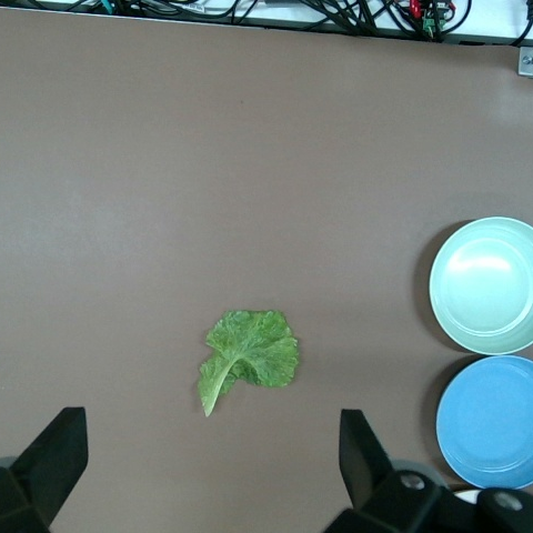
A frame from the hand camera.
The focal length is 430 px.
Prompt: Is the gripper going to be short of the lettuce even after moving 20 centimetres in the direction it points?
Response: Yes.

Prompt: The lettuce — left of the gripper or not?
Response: No.

